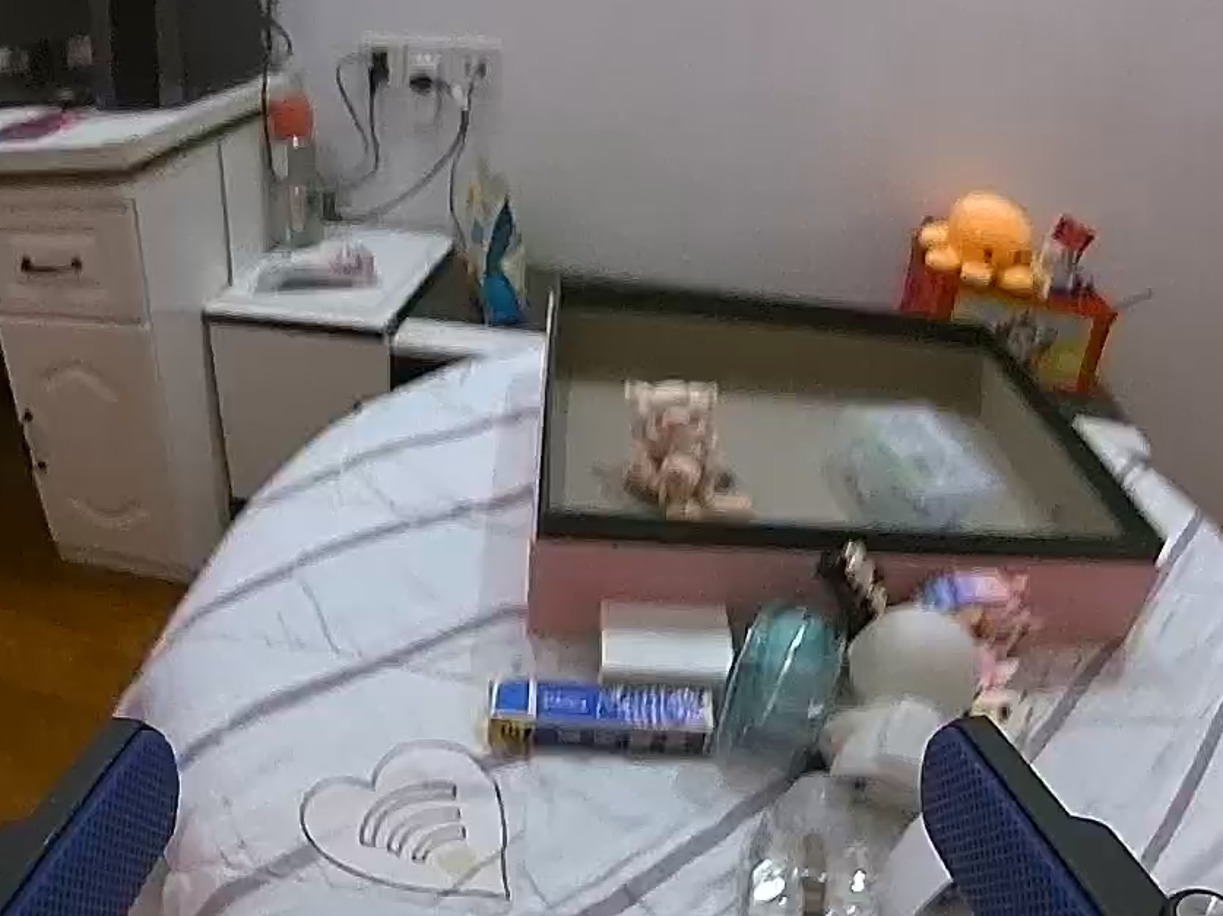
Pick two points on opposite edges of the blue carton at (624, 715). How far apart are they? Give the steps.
True size ≈ 7.8 cm
Edge pixels: (488, 715), (713, 715)
Size in pixels = 713 - 488 = 225 px
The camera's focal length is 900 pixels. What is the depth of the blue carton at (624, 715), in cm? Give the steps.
Depth = focal length × true size / size in pixels = 900 × 7.8 / 225 = 31.2 cm
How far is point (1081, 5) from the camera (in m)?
1.151
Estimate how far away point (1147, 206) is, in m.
1.297
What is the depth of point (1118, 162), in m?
1.272
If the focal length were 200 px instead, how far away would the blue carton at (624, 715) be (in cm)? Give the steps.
Depth = focal length × true size / size in pixels = 200 × 7.8 / 225 = 6.9 cm
